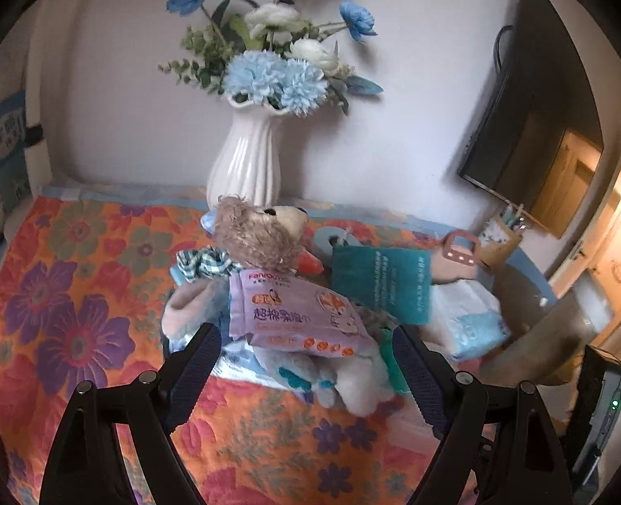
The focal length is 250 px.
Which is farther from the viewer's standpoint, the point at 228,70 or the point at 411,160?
the point at 411,160

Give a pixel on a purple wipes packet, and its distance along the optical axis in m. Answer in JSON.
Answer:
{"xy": [295, 316], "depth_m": 0.118}

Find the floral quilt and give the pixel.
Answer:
[76,296]

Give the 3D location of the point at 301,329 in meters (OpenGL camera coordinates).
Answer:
(-0.004, -0.037, -0.117)

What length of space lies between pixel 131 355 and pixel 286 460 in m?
0.15

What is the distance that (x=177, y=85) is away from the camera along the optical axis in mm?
262

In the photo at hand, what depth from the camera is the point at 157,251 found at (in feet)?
0.82

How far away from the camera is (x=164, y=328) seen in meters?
0.12

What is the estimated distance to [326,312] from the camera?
134 mm

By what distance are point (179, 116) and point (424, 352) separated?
401 mm

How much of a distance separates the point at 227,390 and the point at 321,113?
38.9cm

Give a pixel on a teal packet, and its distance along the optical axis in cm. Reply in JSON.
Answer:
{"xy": [383, 288], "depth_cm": 29.6}

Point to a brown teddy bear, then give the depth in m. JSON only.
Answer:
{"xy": [259, 235], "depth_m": 0.118}

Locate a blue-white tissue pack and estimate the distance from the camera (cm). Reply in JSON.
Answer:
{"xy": [470, 320], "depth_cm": 23.5}

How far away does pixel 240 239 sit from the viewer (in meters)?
0.12

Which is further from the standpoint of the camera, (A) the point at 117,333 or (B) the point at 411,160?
(B) the point at 411,160

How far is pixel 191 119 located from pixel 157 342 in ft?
1.02

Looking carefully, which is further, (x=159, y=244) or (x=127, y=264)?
(x=159, y=244)

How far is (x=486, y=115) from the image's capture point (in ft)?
0.98

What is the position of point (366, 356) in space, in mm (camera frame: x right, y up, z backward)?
(42, -77, -173)

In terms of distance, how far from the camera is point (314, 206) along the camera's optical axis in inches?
17.02

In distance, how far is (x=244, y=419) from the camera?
0.16m
